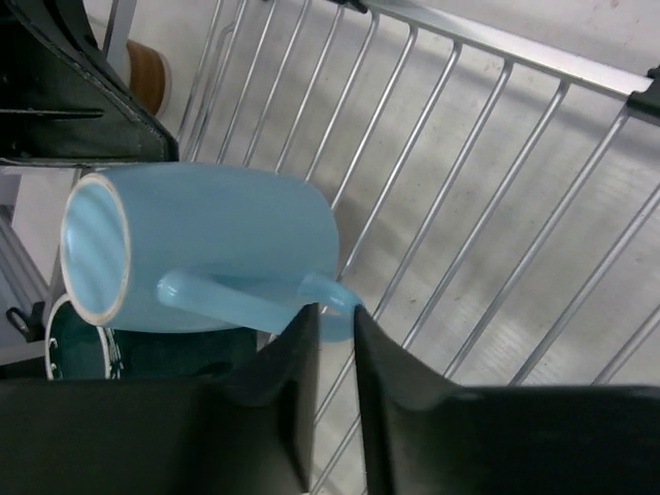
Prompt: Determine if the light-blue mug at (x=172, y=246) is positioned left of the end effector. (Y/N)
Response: Y

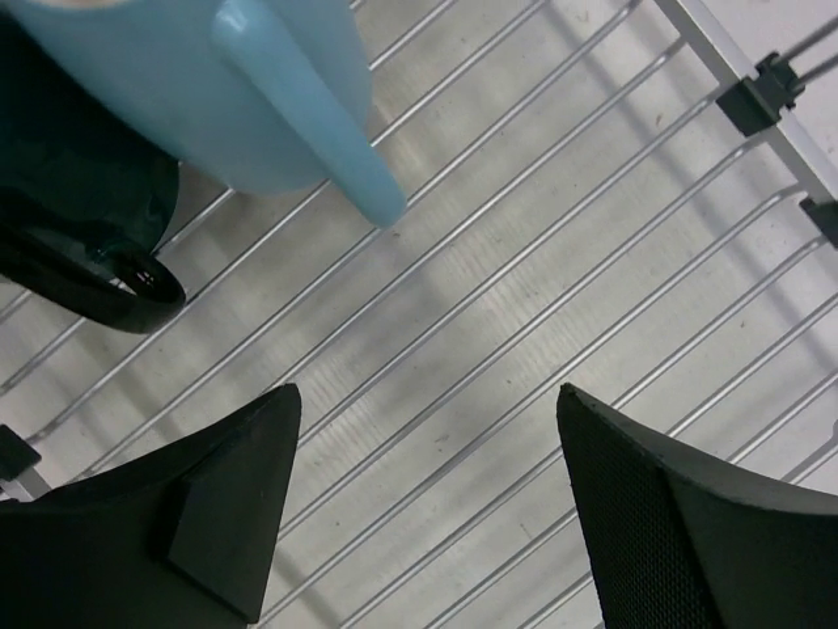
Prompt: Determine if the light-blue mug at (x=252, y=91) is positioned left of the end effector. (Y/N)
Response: Y

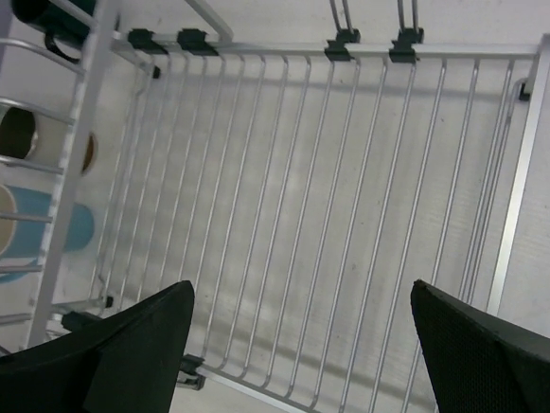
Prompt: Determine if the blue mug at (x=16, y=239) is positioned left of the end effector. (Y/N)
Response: Y

